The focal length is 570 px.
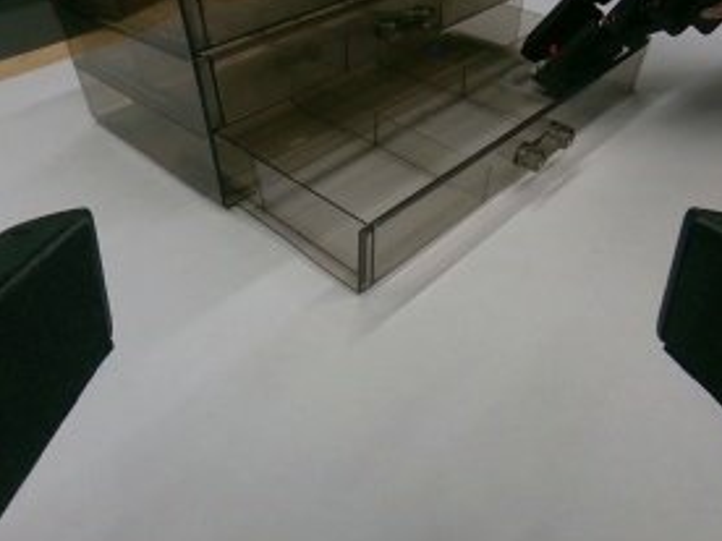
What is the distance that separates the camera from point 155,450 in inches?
6.63

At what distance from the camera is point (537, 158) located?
249 mm

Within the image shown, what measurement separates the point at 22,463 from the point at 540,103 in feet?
1.034

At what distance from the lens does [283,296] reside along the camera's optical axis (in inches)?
8.47

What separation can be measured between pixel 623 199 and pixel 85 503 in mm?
238

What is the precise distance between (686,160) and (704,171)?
0.036 ft

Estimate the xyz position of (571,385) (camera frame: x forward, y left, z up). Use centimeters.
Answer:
(18.3, -6.7, -3.6)

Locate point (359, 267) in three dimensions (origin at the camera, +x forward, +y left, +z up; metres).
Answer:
(0.205, 0.001, 0.001)

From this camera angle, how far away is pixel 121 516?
0.154 meters

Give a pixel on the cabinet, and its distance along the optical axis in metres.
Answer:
(312, 30), 0.244 metres

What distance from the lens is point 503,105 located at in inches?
12.66

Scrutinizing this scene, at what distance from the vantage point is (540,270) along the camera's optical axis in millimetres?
223

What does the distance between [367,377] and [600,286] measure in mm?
97

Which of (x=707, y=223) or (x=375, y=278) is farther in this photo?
(x=375, y=278)

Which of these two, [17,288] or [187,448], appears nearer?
[17,288]

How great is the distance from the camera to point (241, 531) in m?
0.151

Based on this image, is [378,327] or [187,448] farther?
[378,327]

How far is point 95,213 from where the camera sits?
256mm
